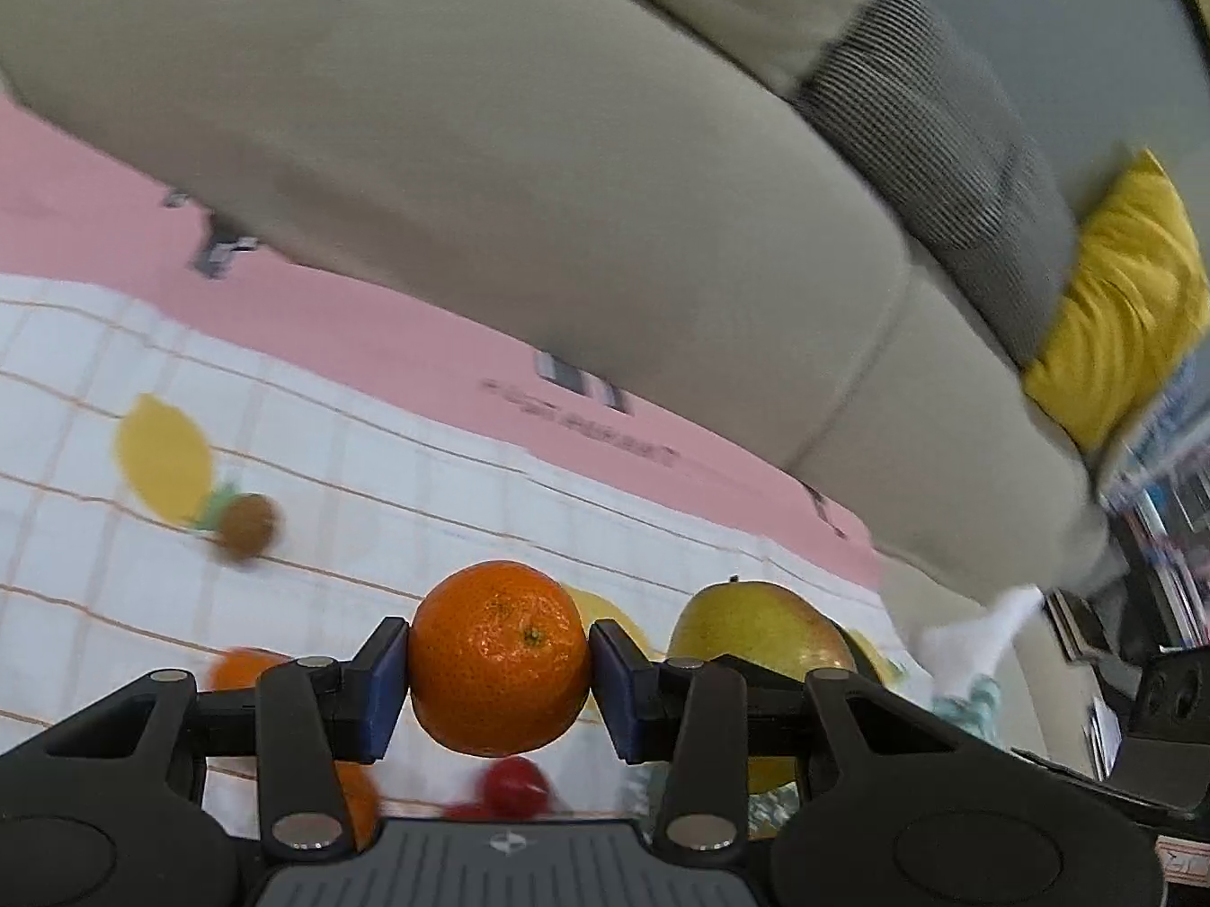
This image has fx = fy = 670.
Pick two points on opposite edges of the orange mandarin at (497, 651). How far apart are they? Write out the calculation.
Physical span ~ 4.2 cm
Opposite edges: (493, 560), (503, 757)
Span in pixels = sqrt((503 - 493)**2 + (757 - 560)**2) = 197 px
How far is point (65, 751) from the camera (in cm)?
7.0
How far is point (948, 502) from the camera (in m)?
0.71
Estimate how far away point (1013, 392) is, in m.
0.67
